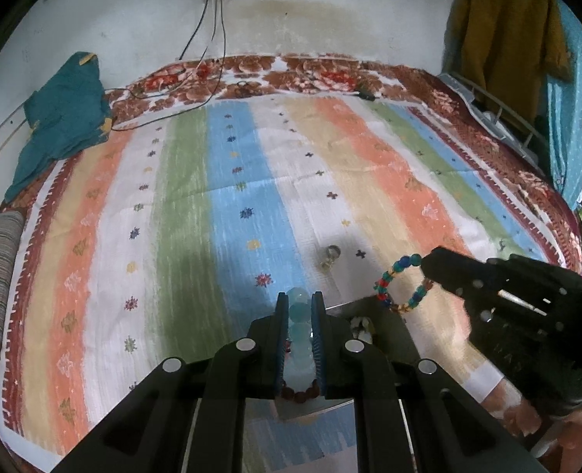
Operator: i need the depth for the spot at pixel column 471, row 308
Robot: about 4 inches
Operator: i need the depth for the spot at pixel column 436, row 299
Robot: about 11 inches
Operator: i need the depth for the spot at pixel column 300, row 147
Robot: about 19 inches
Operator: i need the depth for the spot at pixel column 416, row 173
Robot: about 19 inches
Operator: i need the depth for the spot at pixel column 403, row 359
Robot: about 8 inches
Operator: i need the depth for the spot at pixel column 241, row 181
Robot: about 16 inches
